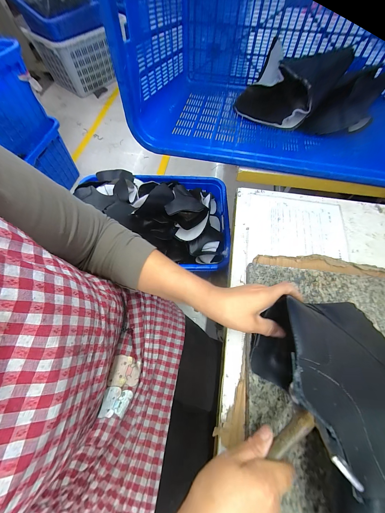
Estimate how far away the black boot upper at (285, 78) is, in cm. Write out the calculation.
Opposite edges: (234, 110), (352, 48)
Real span ≈ 38.7 cm
Span in the image = √((352 - 234)² + (110 - 48)²) = 133 px
Focal length ≈ 190 px
Depth = focal length · real span / span in the image = 190 · 38.7 / 133 = 55.3 cm
